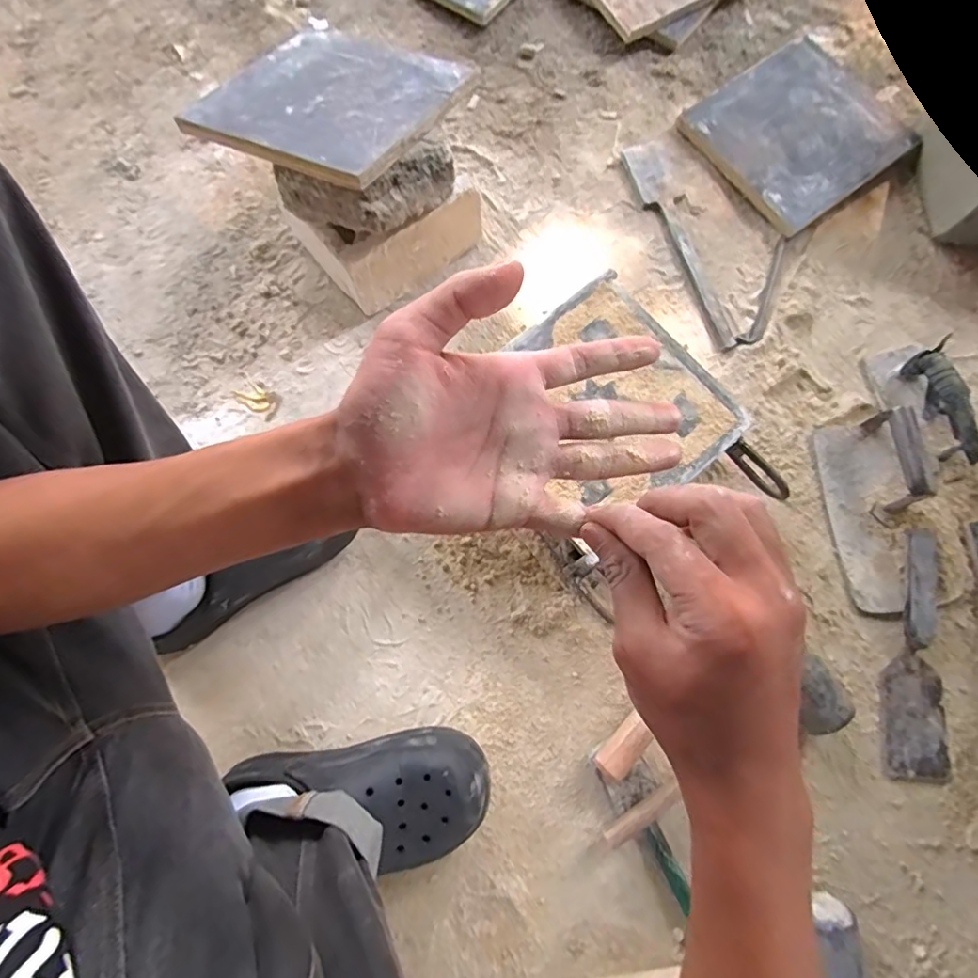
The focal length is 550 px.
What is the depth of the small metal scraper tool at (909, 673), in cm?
60.6
